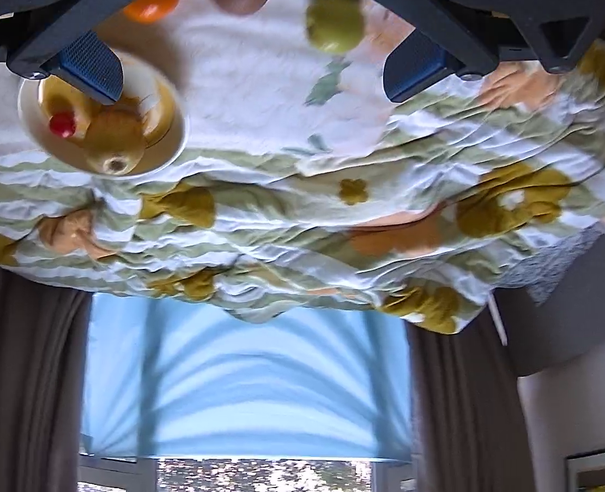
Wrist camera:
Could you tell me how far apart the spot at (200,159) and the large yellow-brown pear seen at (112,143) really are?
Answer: 15.0 in.
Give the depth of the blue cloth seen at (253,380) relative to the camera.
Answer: 60.4 in.
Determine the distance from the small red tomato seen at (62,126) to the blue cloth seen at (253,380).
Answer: 52.4 in.
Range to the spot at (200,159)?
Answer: 29.7 in.
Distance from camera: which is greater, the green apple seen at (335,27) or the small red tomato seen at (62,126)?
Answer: The small red tomato.
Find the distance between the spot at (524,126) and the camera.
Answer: 29.2 in.
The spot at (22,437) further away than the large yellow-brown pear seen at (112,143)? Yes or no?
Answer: Yes.
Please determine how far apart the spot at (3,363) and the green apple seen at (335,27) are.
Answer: 61.2 in.
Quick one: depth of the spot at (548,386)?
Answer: 52.9 in.
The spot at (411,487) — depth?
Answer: 56.3 in.
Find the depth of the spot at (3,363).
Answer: 45.9 in.
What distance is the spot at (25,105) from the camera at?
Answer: 13.6 in.
